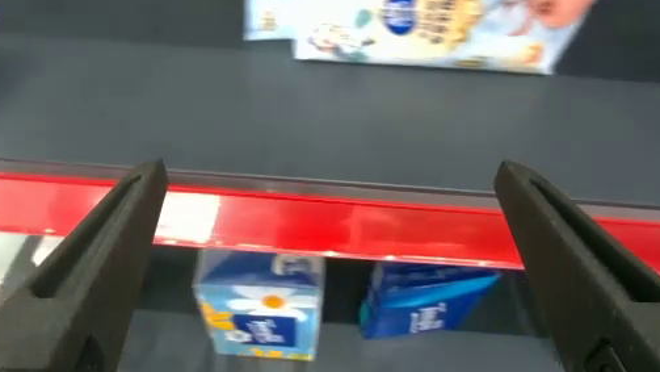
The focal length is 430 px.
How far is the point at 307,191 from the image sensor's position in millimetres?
257

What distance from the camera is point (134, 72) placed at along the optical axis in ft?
1.042

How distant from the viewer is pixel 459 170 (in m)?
0.282

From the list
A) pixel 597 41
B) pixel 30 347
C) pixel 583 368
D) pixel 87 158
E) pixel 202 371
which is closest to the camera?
pixel 30 347

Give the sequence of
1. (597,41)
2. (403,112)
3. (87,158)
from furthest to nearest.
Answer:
1. (597,41)
2. (403,112)
3. (87,158)

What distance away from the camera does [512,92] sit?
1.131ft

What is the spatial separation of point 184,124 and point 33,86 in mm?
123

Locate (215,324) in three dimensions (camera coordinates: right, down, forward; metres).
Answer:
(-0.139, 0.168, 0.510)

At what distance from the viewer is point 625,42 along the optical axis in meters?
0.413

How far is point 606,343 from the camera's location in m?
0.083

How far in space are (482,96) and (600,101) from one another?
0.310 ft

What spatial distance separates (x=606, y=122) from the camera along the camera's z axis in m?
0.333

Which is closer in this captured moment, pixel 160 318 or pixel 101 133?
pixel 101 133

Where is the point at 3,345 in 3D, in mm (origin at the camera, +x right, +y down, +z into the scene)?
(-51, 25, 63)

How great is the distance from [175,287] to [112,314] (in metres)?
0.612

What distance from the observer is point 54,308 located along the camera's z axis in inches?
2.77

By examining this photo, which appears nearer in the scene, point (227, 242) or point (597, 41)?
point (227, 242)

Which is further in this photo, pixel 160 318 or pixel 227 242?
pixel 160 318

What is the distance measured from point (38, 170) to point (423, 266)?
42.0 centimetres

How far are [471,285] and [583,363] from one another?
1.565 feet

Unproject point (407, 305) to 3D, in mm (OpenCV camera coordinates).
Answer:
(96, 151, 548)

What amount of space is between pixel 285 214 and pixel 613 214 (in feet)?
0.643

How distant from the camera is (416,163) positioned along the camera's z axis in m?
0.282
